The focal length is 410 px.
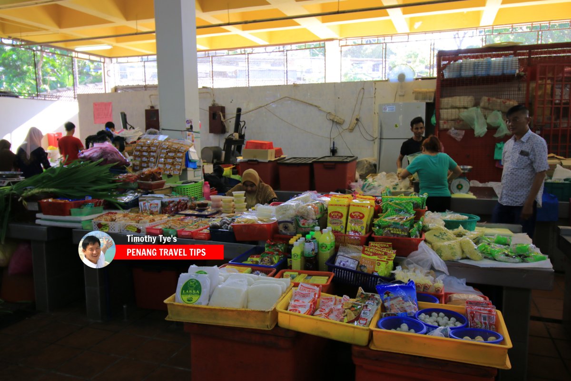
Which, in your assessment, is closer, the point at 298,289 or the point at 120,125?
the point at 298,289

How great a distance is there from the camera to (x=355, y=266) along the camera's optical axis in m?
2.72

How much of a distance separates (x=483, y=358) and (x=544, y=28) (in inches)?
630

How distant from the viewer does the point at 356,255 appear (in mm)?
2824

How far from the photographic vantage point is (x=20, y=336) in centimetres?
381

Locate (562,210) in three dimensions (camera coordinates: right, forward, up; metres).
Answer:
(3.62, 5.39, -0.26)

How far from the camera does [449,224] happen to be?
11.5 ft

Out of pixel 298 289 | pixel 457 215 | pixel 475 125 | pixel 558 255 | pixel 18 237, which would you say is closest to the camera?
pixel 298 289

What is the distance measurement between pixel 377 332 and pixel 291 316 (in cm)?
44

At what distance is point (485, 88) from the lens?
23.6 ft

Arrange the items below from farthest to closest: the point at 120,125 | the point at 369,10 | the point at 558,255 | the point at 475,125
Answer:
the point at 120,125 → the point at 369,10 → the point at 475,125 → the point at 558,255

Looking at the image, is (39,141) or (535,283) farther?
(39,141)

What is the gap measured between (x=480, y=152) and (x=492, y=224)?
12.8 ft

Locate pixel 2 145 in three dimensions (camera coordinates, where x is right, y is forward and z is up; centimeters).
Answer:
(-463, 675, 74)

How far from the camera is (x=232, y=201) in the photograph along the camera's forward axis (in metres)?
4.25

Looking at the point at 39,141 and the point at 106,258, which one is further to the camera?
the point at 39,141

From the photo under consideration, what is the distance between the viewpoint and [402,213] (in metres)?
3.13

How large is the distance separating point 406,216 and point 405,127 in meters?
5.70

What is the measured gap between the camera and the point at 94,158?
16.4 feet

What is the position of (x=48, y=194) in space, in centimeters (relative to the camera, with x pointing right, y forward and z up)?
(-251, 437, -4)

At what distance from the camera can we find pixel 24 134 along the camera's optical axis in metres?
14.6

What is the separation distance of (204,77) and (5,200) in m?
12.2

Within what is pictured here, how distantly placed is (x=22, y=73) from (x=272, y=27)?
11.3m
